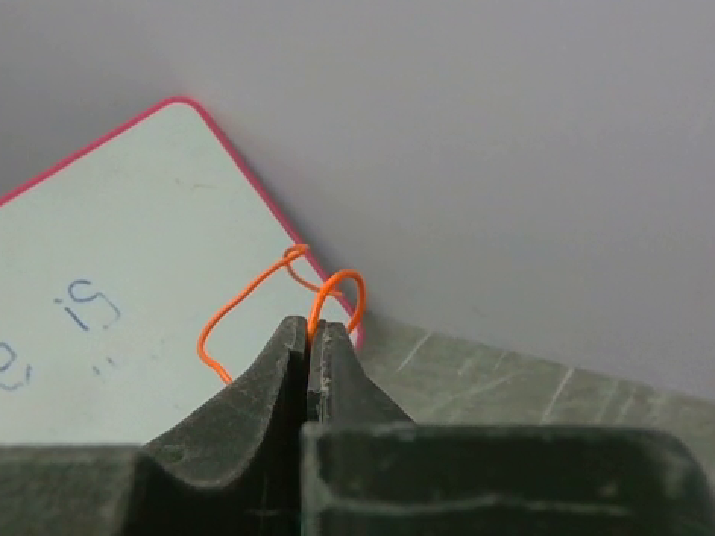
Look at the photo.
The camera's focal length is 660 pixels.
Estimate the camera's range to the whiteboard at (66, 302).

54.1 cm.

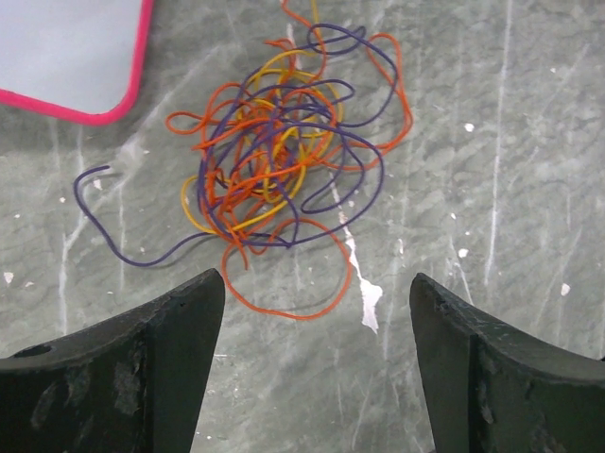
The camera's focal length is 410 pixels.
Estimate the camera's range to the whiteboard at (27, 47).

18.9 cm.

